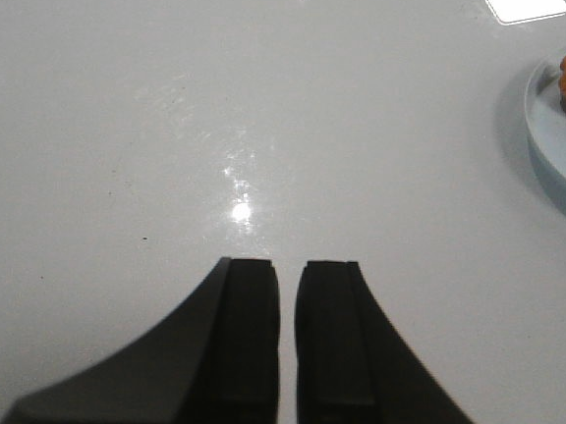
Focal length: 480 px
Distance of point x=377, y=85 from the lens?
Roughly 0.407 m.
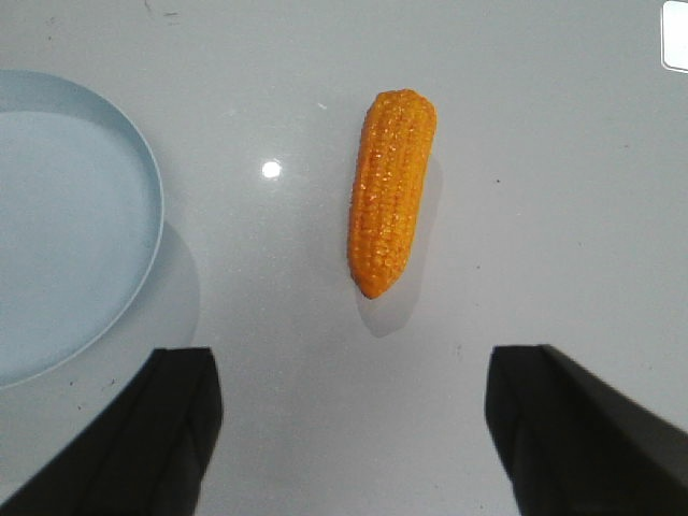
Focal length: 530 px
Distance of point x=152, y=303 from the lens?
Roughly 0.325 m.
